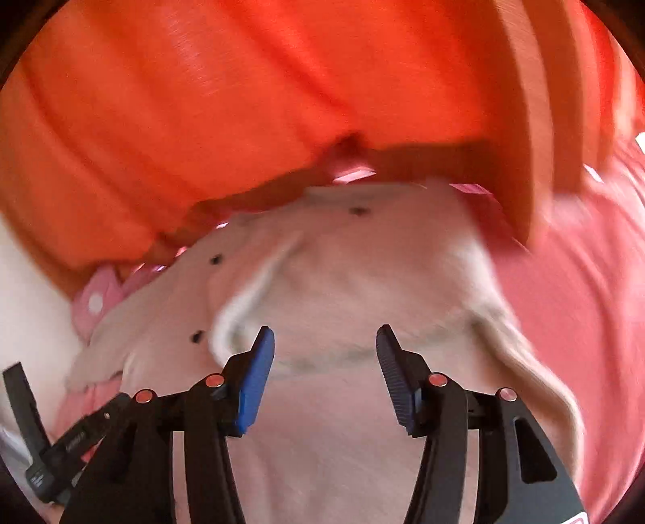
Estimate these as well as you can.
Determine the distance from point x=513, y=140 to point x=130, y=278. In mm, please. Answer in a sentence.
Point x=513, y=140 and point x=130, y=278 sit about 655 mm from each other.

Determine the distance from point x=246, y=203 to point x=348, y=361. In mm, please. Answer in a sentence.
Point x=246, y=203 and point x=348, y=361 sit about 295 mm from each other.

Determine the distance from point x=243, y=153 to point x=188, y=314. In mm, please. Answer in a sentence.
Point x=243, y=153 and point x=188, y=314 sit about 246 mm from each other.

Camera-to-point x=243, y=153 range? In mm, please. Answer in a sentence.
Point x=243, y=153 is at a depth of 297 mm.

